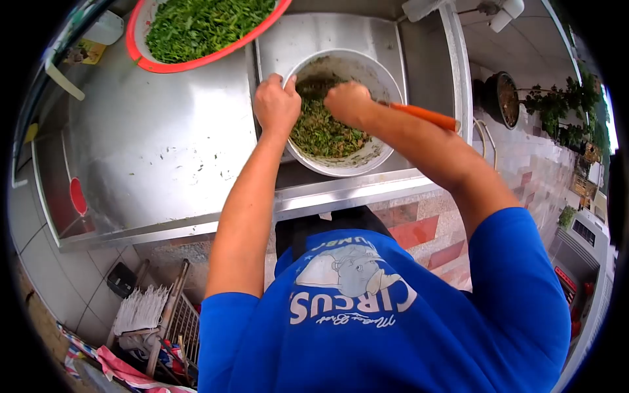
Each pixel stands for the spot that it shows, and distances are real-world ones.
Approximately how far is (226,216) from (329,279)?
0.568 feet

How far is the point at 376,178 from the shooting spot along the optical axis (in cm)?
52.7

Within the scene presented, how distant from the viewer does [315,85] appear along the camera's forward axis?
0.62m

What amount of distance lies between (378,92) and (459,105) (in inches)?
11.58

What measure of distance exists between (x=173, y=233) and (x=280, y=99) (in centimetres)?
48.2

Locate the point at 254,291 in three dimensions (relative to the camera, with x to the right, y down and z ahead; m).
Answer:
(-0.085, 0.125, 0.246)

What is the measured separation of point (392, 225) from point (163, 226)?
1587mm

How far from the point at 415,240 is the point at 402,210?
0.45m

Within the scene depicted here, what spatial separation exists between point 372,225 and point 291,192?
0.887ft

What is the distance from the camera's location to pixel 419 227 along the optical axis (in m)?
1.67

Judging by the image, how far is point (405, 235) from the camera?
5.387 feet

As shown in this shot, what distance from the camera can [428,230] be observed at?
1745mm

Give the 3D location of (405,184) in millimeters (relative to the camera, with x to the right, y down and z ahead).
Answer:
(255, -45, 543)

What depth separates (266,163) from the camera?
12.76 inches

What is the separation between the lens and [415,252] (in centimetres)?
179.3

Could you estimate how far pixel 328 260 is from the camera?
0.886 feet

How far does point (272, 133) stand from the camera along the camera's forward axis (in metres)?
0.34

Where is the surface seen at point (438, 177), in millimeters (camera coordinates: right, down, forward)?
(175, -32, 250)
